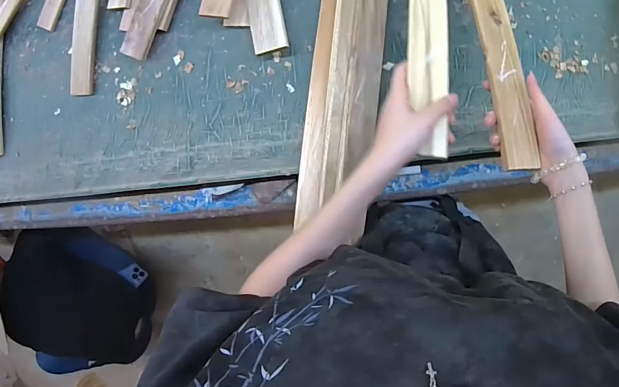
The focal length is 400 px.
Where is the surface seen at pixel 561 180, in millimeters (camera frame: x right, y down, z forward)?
(255, -10, 349)

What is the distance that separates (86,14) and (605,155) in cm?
85.6

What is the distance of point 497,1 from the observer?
0.403 metres

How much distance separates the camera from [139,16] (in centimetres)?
50.1

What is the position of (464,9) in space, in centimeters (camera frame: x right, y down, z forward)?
(21.3, -25.4, 48.3)

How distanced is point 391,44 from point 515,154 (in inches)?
8.81

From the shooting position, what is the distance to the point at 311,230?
0.386 m

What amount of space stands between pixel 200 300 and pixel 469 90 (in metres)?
0.416

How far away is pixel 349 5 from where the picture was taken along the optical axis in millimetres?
456

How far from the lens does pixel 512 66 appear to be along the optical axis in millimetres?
388

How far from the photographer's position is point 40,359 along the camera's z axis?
110.1 cm

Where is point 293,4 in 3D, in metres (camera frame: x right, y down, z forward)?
(-0.025, -0.261, 0.511)

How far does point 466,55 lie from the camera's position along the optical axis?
493 mm

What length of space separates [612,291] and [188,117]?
56.8cm

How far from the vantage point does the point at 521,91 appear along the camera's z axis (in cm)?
38.4

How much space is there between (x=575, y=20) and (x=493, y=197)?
34.95 inches

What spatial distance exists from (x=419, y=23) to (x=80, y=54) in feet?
1.653

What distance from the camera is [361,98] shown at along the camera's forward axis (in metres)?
0.463
